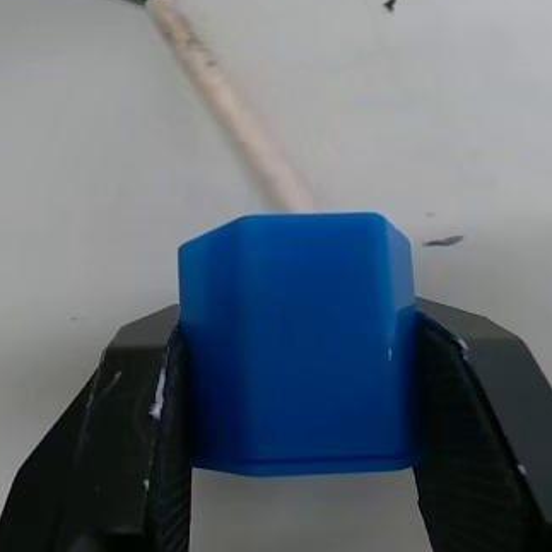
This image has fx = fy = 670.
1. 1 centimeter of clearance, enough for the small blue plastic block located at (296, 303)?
No
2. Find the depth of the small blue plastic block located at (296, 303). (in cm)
7.9 centimeters
